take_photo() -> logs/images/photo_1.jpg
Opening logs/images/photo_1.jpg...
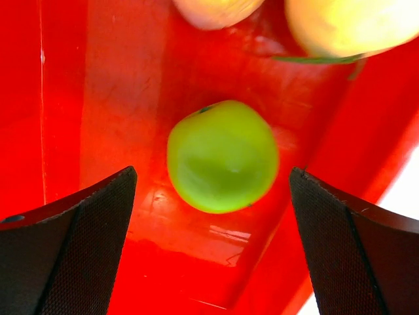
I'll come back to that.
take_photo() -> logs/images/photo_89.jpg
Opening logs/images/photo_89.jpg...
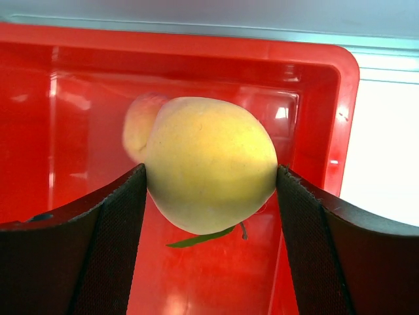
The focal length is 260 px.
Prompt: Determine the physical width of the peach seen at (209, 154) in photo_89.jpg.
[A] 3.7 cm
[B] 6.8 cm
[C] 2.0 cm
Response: B

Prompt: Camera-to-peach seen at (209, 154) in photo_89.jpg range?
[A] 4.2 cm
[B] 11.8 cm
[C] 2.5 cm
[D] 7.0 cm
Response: B

